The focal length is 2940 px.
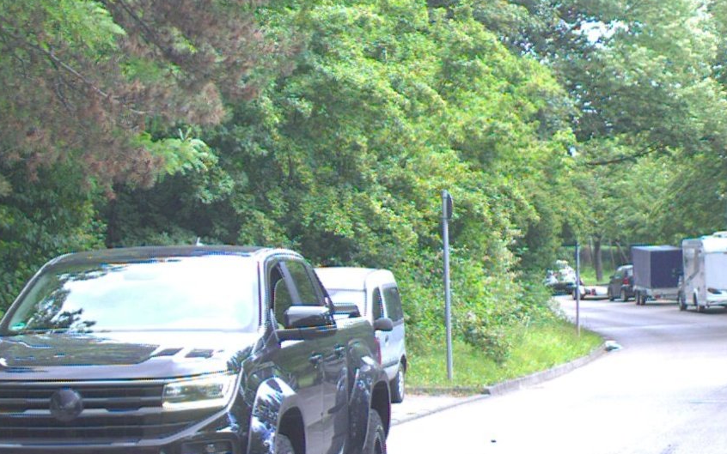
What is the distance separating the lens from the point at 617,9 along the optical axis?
263 feet

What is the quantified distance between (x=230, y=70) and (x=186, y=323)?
13278 mm

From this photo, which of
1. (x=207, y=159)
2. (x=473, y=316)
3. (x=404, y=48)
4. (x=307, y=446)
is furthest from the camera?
(x=404, y=48)

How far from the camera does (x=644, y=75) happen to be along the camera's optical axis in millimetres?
76284

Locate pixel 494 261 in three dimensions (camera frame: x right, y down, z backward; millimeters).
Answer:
(2139, 562, -48204)

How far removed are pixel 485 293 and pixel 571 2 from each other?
87.3ft

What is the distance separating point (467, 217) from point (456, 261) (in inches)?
46.4

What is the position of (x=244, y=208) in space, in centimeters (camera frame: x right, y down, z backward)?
(-182, -27, -4490)

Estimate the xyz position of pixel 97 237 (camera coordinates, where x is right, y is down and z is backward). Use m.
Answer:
(-3.54, 0.14, -39.19)

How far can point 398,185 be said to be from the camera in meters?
44.3

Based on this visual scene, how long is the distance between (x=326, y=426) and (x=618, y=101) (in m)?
61.6

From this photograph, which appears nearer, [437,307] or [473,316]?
[473,316]

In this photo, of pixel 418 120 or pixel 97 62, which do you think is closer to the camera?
pixel 97 62

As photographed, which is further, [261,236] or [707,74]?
[707,74]

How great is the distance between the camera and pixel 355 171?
47.1 metres

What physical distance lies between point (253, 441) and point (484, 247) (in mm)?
38487

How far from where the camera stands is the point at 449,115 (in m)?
47.8

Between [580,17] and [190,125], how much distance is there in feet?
123

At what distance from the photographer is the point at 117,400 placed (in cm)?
1521

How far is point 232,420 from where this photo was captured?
15.3 metres

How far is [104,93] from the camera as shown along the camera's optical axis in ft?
110

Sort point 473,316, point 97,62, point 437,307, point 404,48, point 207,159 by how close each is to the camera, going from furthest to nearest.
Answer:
point 404,48
point 437,307
point 473,316
point 207,159
point 97,62

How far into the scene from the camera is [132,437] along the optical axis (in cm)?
1528
